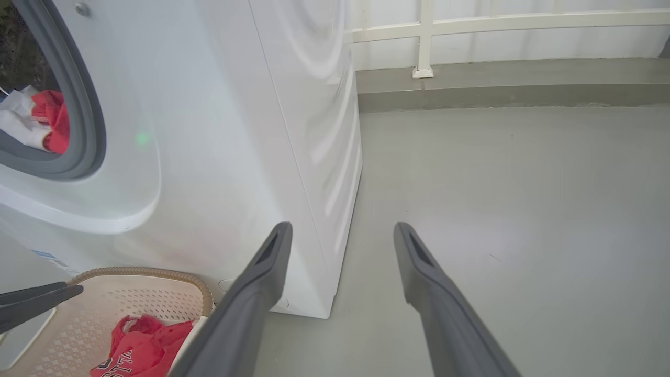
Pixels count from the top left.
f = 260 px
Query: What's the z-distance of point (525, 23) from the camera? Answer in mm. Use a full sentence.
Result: The camera sees point (525, 23) at a depth of 789 mm.
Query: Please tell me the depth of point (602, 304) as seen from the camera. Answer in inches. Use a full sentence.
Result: Measured from the camera, point (602, 304) is 14.7 in away.
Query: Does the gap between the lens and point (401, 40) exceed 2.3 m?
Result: No
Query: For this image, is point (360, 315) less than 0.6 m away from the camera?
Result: Yes
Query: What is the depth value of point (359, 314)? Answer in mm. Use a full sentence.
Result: Point (359, 314) sits 427 mm from the camera.
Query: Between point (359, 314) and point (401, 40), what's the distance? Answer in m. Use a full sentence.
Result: The vector from point (359, 314) to point (401, 40) has a length of 0.991 m.
